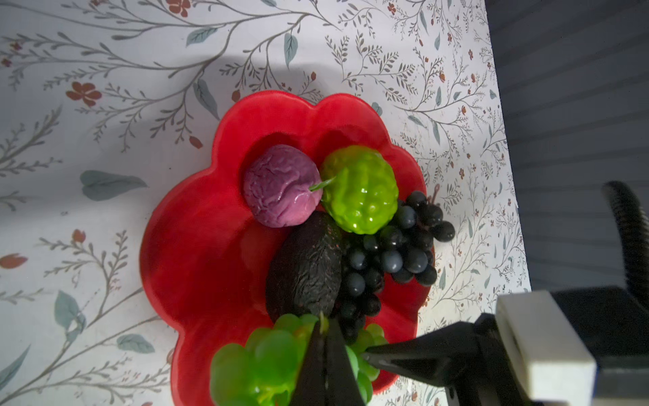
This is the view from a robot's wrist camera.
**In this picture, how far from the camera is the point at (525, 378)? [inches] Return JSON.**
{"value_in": 3.7}

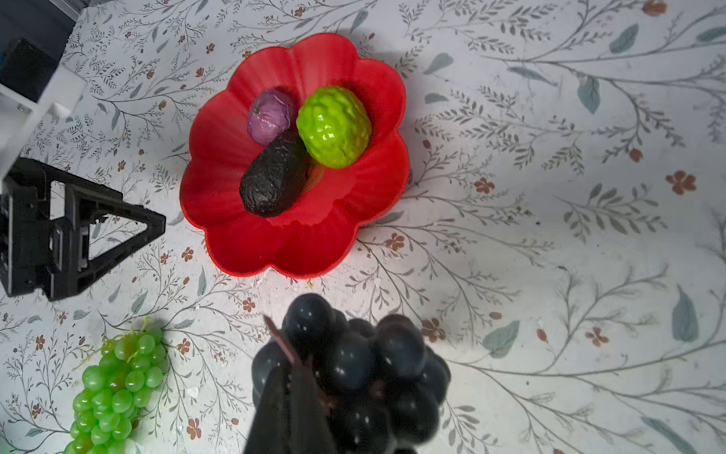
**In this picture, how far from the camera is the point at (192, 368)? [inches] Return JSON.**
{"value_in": 14.2}

